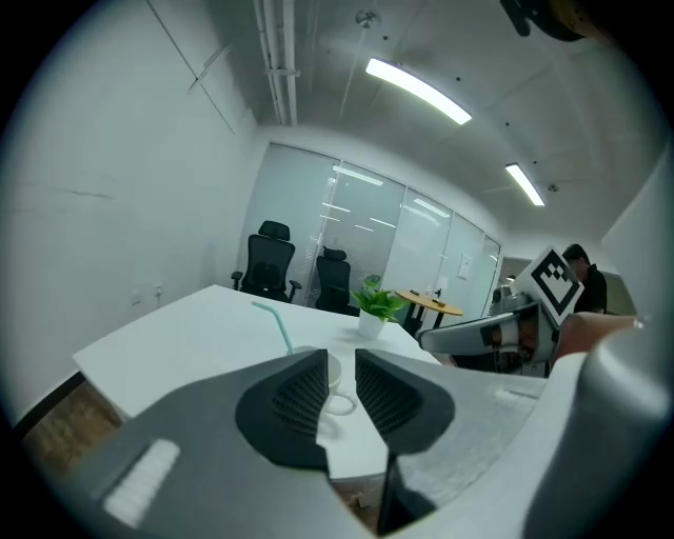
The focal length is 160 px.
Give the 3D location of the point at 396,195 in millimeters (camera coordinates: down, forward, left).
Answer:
(-1148, 2208, -883)

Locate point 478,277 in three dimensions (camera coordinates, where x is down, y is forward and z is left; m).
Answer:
(0.149, 2.772, -3.019)

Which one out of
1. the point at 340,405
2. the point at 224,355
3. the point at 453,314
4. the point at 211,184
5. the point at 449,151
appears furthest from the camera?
the point at 449,151

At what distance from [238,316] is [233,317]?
0.064ft

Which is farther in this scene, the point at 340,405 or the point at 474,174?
the point at 474,174

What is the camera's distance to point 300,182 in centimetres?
198.5

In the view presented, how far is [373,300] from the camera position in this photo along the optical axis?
0.530 m

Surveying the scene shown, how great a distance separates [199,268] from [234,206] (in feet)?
3.089

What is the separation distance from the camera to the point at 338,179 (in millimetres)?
2051

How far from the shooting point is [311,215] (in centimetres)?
207.8

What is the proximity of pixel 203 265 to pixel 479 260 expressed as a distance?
15.532ft

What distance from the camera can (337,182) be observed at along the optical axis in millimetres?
2056

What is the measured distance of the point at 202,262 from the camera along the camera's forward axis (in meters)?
1.529

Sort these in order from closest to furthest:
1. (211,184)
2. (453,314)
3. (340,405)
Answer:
(340,405) → (211,184) → (453,314)

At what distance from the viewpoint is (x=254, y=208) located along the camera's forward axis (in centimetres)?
194.0

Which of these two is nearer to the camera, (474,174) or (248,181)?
(248,181)

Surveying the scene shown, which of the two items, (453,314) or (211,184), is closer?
(211,184)

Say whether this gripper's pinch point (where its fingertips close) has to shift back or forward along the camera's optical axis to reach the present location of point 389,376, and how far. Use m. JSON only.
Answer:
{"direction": "back", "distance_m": 0.041}

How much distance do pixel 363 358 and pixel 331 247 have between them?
2.124m

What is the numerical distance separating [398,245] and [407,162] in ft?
4.528

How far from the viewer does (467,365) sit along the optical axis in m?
0.137

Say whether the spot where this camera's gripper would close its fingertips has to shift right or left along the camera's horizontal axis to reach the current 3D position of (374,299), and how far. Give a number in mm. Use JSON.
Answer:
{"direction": "right", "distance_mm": 116}

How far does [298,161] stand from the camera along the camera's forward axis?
1.931m

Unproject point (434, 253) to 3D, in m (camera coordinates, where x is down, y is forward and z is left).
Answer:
(-0.296, 2.462, -1.635)

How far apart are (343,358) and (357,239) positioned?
196.1cm

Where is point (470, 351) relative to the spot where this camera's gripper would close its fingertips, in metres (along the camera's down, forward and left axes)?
(0.027, 0.011, -0.122)

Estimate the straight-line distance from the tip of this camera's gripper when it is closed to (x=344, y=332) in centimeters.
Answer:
46.4
